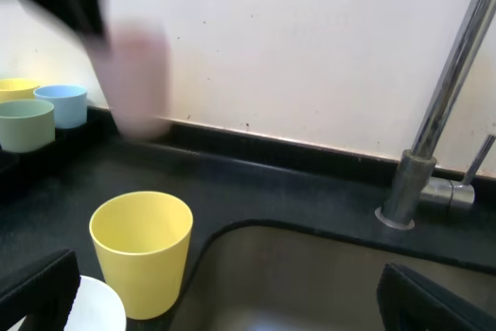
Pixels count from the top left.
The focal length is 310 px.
Determine whether the yellow cup located at <140, 223> is within 10 inches of the end-effector fingertips. Answer yes or no.
yes
lateral delta fingertips to the faucet located at <416, 187>
Report lengths in inches.
8.5 to the right
How far forward is the faucet located at <416, 187>, measured from the fingertips along where the gripper points, in inches? Just the number.
9.5
